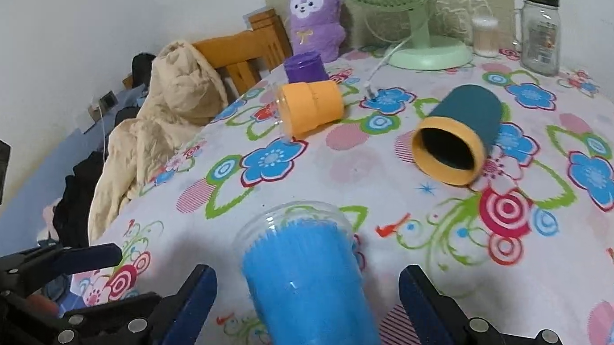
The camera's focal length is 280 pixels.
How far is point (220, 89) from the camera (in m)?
0.82
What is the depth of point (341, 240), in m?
0.15
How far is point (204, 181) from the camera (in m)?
0.34
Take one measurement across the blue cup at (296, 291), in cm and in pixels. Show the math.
Actual span ≈ 5.9 cm
Edge pixels: (253, 306), (360, 270)
Span in pixels = sqrt((360 - 253)^2 + (306 - 270)^2) = 113 px
